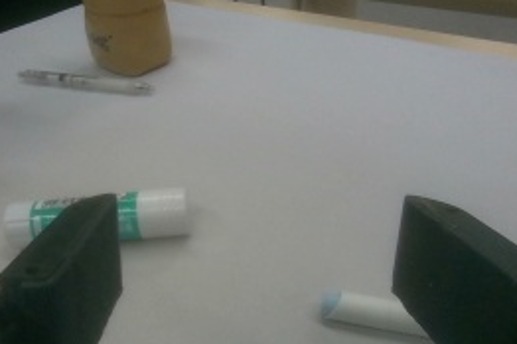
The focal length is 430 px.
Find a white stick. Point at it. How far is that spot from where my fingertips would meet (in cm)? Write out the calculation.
Where the fingertips would meet: pixel (252, 216), depth ≈ 11.2 cm
White stick: pixel (369, 313), depth ≈ 18.1 cm
Forward = object depth - fingertip depth = 18.1 - 11.2 = 6.9 cm
Right of the fingertips ≈ 5.5 cm
Down from the fingertips ≈ 4.5 cm
Distance = √(forward² + right² + down²) = √(6.9² + 5.5² + 4.5²) = 9.9 cm
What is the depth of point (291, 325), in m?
0.191
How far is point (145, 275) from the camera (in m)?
0.219
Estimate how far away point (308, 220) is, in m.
0.242
